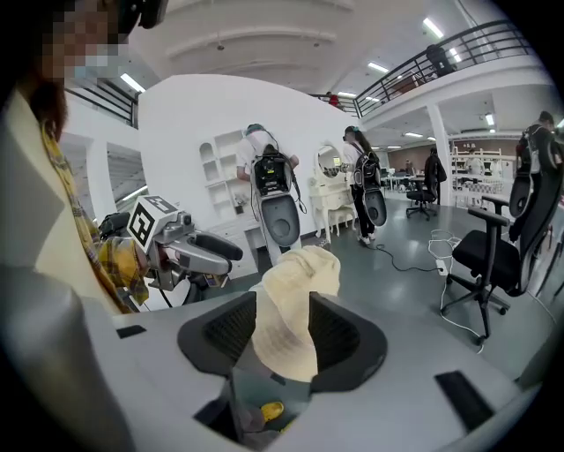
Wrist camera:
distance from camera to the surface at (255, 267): 164 centimeters
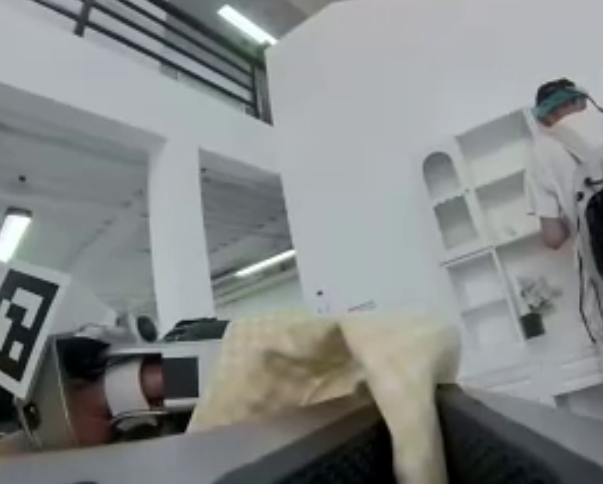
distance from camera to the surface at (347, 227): 220 centimeters
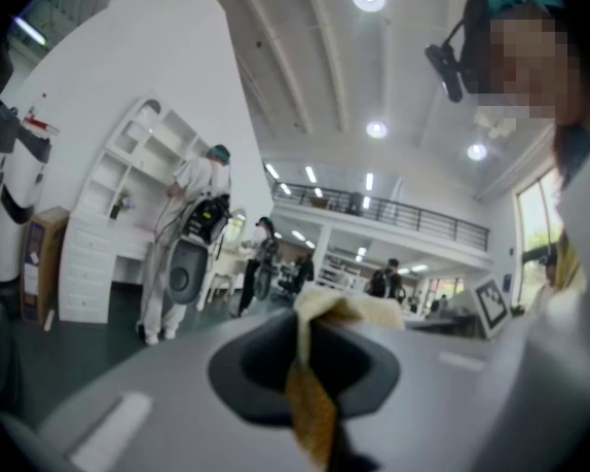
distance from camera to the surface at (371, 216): 450 centimeters
